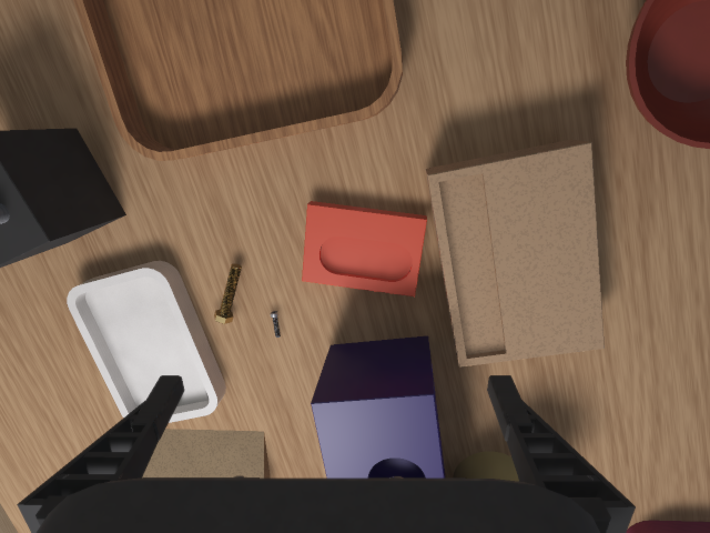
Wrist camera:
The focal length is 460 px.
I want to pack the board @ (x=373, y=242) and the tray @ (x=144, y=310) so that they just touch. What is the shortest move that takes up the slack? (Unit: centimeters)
9.2
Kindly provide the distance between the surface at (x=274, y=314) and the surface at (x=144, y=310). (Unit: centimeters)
10.1
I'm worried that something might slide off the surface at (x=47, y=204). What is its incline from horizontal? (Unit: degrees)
90
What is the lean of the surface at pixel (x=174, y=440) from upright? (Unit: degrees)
68
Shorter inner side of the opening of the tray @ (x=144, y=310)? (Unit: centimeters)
7.2
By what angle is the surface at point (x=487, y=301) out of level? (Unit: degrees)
0
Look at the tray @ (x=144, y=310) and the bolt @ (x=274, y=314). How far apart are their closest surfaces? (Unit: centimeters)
5.6
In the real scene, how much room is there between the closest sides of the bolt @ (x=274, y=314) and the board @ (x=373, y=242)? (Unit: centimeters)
3.5
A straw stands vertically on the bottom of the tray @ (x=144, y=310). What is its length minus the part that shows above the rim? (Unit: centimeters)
1.1
